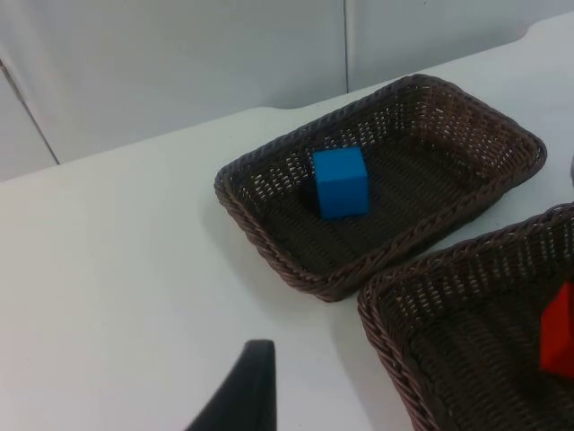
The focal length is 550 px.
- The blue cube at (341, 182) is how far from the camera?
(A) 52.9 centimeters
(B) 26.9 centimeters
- A
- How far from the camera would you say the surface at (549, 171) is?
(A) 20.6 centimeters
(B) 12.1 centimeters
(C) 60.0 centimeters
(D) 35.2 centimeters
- C
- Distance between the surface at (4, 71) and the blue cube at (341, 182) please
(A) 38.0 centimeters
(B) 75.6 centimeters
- A
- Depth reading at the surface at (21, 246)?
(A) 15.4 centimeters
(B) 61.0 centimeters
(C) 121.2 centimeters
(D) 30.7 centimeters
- B
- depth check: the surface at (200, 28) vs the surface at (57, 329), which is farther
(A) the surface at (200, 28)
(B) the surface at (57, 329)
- A
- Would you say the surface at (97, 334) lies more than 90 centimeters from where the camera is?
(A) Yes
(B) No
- B
